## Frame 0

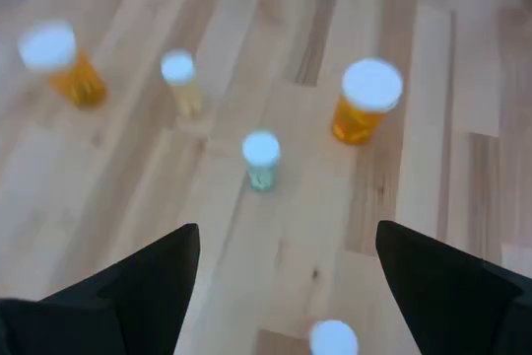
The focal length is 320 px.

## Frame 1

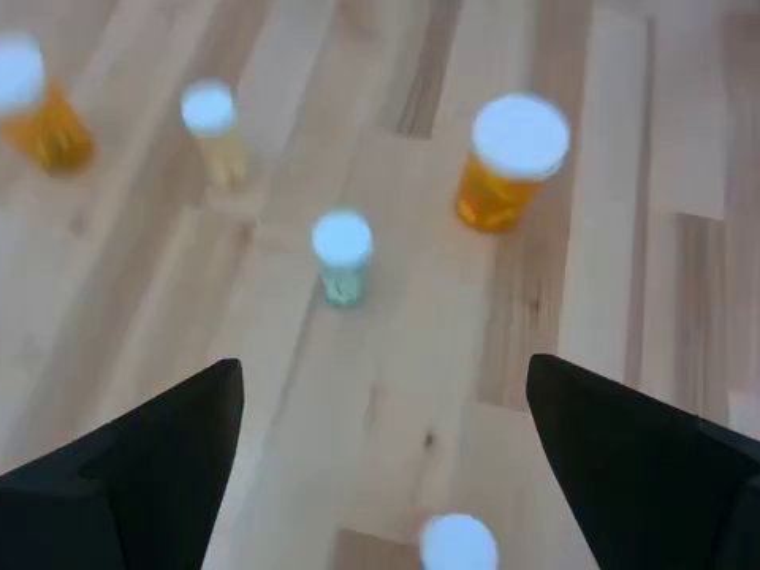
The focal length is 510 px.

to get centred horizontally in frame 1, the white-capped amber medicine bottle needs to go left.
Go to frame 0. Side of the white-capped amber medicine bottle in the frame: right.
